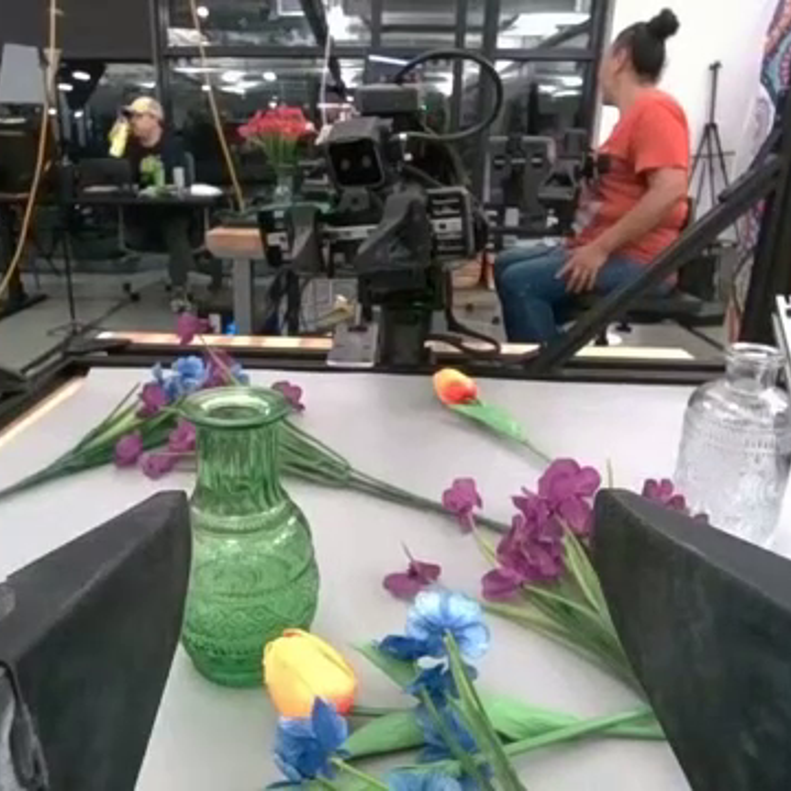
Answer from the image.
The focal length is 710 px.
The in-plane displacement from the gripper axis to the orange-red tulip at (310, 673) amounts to 1.7 centimetres to the left and 15.5 centimetres down.
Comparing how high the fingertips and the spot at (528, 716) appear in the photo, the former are higher.
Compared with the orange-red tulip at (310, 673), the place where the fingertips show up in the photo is higher.
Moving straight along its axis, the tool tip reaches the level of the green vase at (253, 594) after 16.5 centimetres.
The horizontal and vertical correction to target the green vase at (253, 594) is 4.2 centimetres to the left and 12.8 centimetres down.
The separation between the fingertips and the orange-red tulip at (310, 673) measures 21.4 centimetres.
